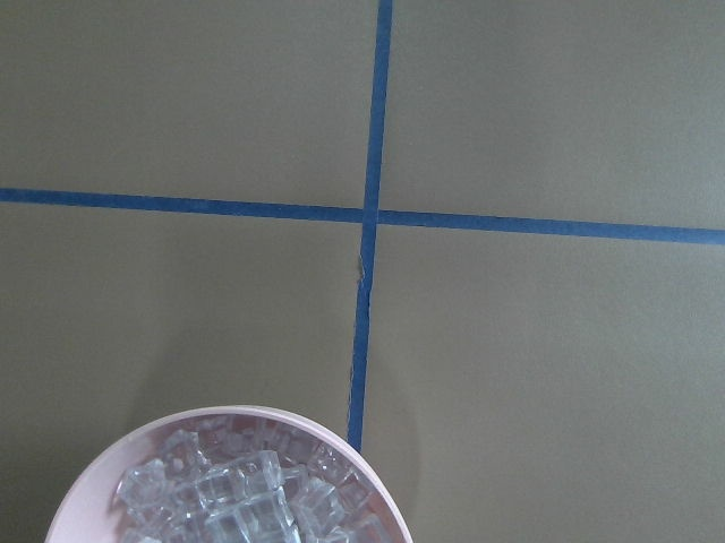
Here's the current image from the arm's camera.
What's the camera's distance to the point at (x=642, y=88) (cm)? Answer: Looks like 36.8 centimeters.
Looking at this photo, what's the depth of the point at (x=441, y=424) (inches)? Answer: Estimated at 14.4 inches.
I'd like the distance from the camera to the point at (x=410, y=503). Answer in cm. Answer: The depth is 36.4 centimeters.
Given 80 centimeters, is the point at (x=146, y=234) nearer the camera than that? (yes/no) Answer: Yes
